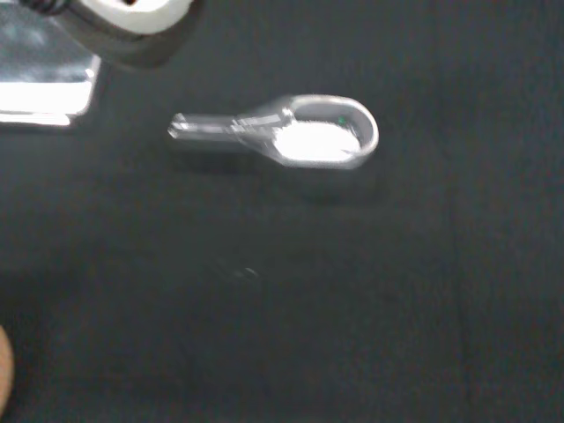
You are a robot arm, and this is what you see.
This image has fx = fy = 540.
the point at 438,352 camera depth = 9 in
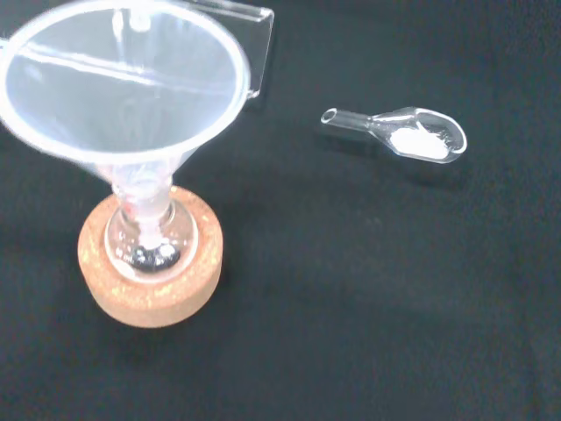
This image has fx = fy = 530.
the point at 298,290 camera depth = 13 in
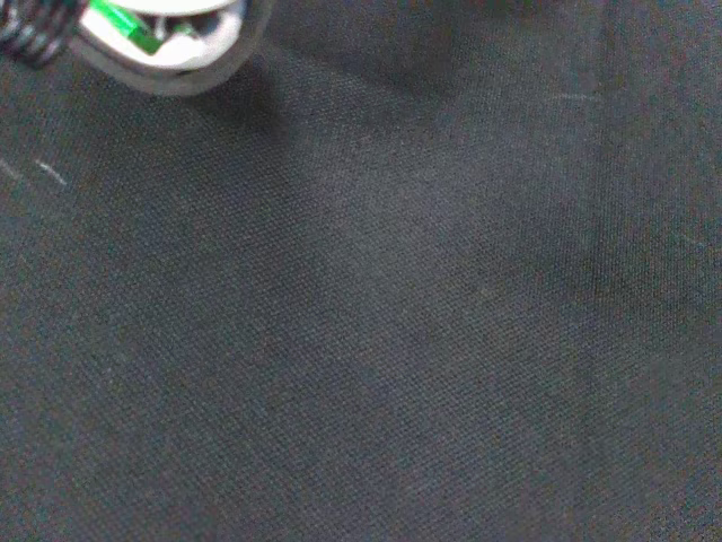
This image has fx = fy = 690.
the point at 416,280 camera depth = 5 in
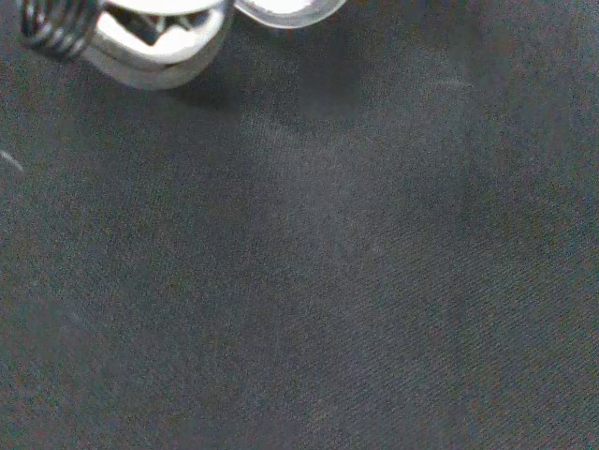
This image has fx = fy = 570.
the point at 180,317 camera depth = 5 in
